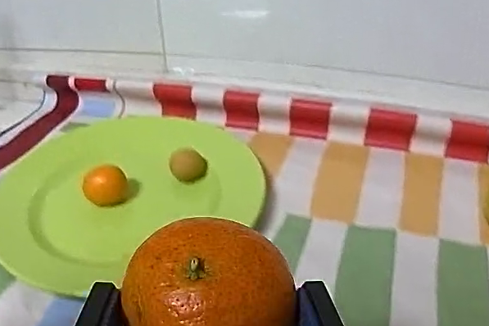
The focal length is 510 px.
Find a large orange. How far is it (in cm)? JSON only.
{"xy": [207, 289], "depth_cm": 10.4}
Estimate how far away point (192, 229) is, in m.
0.116
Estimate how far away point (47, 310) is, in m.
0.312
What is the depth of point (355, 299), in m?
0.305
